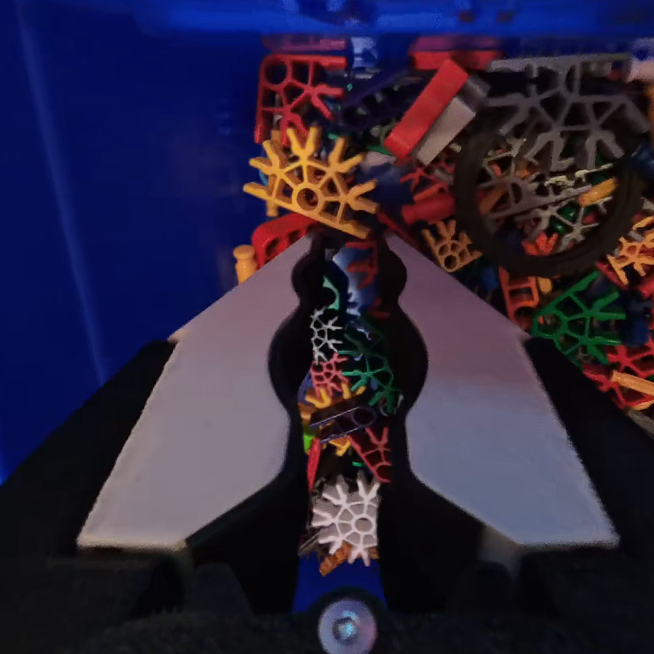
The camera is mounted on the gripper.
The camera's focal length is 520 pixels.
(1) Which is the closer of the two, point 452,168 or point 375,377?
Options: point 375,377 | point 452,168
Solution: point 452,168
(2) Given point 537,506 and point 302,130, return the one farther from the camera.
Options: point 302,130 | point 537,506
Solution: point 302,130
(3) how far between point 515,167 and point 375,377
Options: 25.5 cm | 7.5 cm | 47.0 cm | 13.8 cm
Solution: 7.5 cm
(4) Work out how far point 351,316 is from the camera's viewpoint.
Options: 7.8 cm | 15.6 cm
Solution: 15.6 cm
